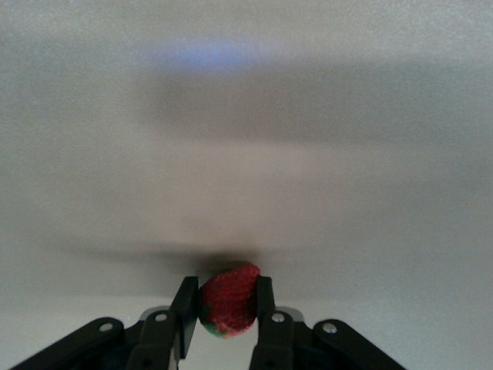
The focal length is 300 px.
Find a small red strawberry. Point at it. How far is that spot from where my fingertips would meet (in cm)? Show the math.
Where the fingertips would meet: pixel (228, 294), depth ≈ 16.4 cm
Small red strawberry: pixel (228, 294), depth ≈ 14.3 cm
Forward = object depth - fingertip depth = 14.3 - 16.4 = -2.1 cm
Right of the fingertips ≈ 0.1 cm
Down from the fingertips ≈ -0.8 cm
Distance = √(forward² + right² + down²) = √((-2.1)² + 0.1² + (-0.8)²) = 2.2 cm
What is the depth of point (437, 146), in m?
0.13
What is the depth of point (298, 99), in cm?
12.3
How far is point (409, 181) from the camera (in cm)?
14.1
